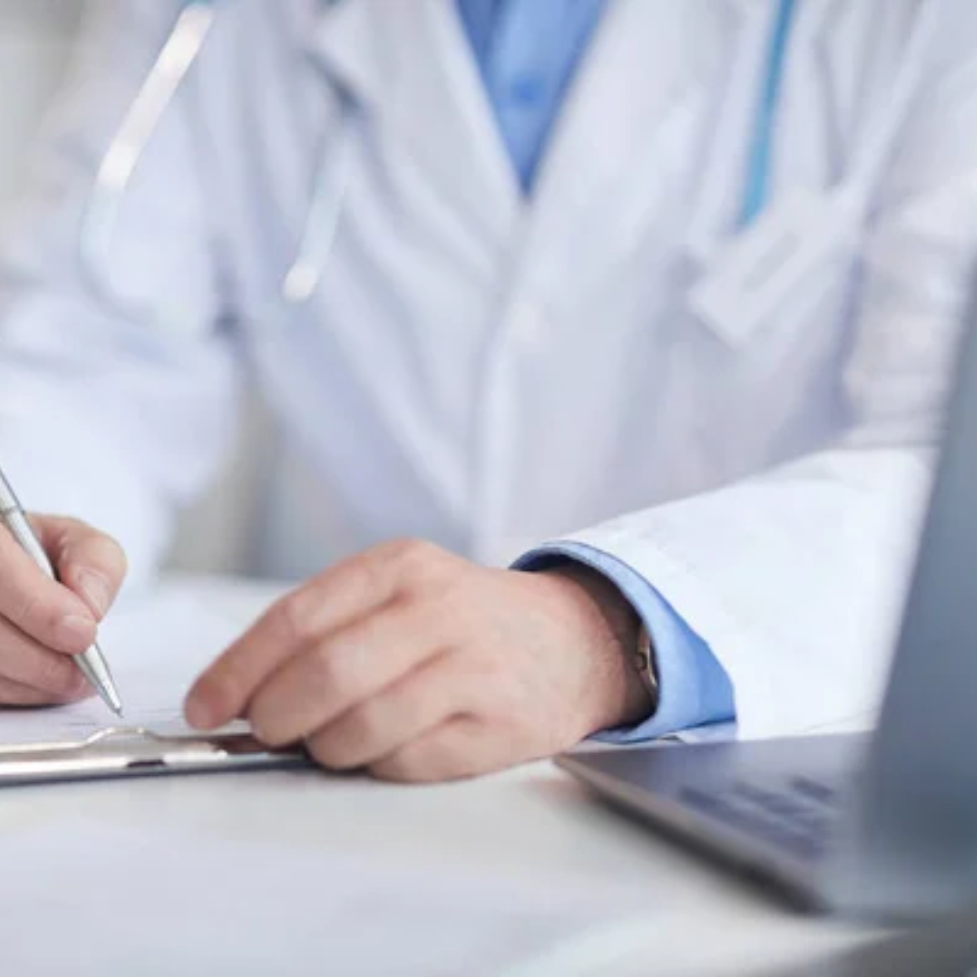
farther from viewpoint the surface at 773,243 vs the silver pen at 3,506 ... the surface at 773,243
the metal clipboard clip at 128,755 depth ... 76.2 cm
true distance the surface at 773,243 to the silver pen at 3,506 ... 42.3 cm
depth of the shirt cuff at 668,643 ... 81.1 cm
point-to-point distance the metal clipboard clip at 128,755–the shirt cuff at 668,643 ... 18.7 cm
